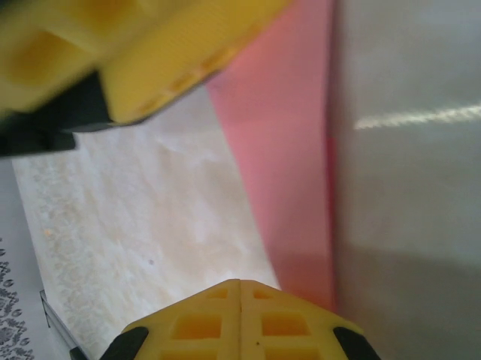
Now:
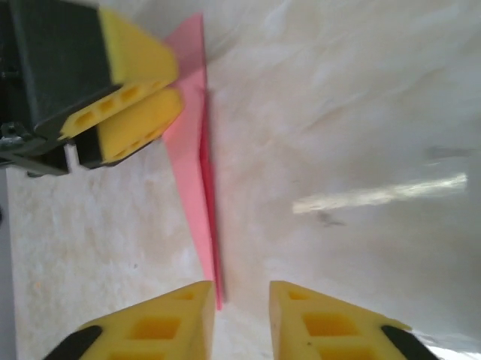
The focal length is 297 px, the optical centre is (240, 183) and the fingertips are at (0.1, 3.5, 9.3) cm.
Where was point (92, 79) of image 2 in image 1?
out of view
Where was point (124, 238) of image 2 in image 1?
[134, 220]
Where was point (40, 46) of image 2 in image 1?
out of view
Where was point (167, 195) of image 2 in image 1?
[196, 181]
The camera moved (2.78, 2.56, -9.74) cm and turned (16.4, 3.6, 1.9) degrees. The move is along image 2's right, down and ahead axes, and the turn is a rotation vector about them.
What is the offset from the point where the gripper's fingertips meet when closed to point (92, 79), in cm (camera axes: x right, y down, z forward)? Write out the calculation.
Same point in image 1: out of view, so can't triangulate
Depth by eye: about 11.2 cm
Right of the camera = (x - centre x) * depth / focal length = (92 - 240) * 11.2 / 297 = -5.6 cm
Down from the camera = (y - centre y) * depth / focal length = (79 - 183) * 11.2 / 297 = -3.9 cm
Offset = (right, down, depth) - fingertips = (-5.6, -3.9, 11.2) - (0.1, 3.5, 9.3) = (-5.7, -7.4, 1.9) cm
Would closing now pinch that exact spot? no
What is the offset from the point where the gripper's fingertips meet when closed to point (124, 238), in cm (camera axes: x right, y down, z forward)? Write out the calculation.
Same point in image 1: (134, 220)
Lens distortion: small
Without the rotation = (134, 220) rotated by (-16.4, -3.6, -1.9) degrees = (105, 319)
Parallax in y = 319 - 238 = 81 px
Pixels from centre = 319 - 183 = 136 px
Depth = (focal length * move down - pixels from centre * move ahead) / parallax = (297 * 2.56 - 136 * (-9.74)) / 81 = (760.32 - (-1324.64)) / 81 = 2084.96 / 81 = 25.7 cm
Right of the camera: about -10.2 cm
Down from the camera: about 4.9 cm
Offset = (right, down, depth) - fingertips = (-10.2, 4.9, 25.7) - (0.1, 3.5, 9.3) = (-10.3, 1.4, 16.4) cm
Would closing now pinch that exact spot? no
